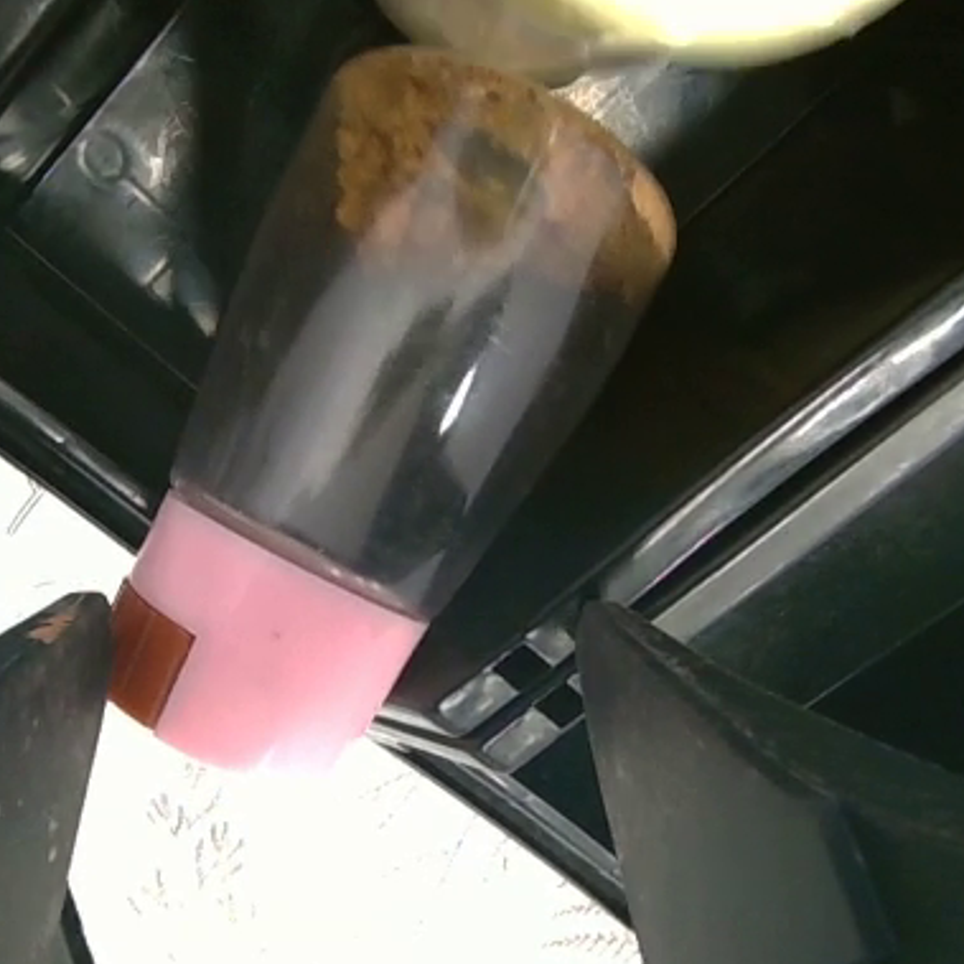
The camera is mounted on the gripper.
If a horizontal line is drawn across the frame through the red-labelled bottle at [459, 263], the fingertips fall below it.
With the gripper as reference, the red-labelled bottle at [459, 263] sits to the right.
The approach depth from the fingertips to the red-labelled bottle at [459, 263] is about 3 centimetres.
